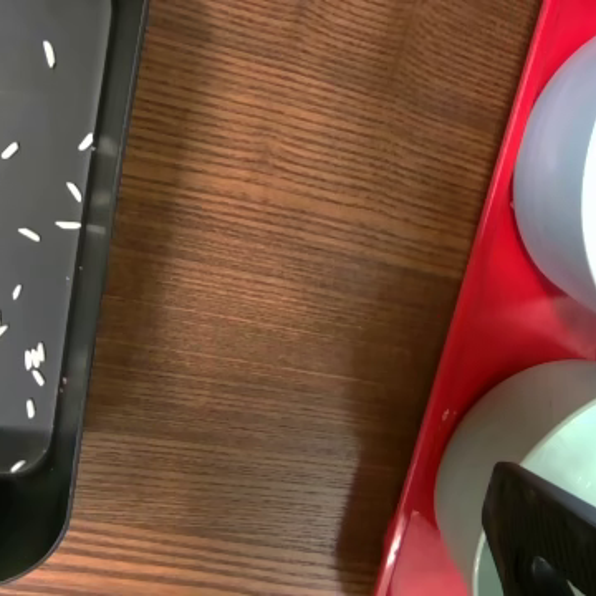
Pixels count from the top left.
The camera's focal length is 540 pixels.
- the red tray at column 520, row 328 left or right of hand: right
- the red tray offset from the fingertips along pointing direction (centimeters): 11.1
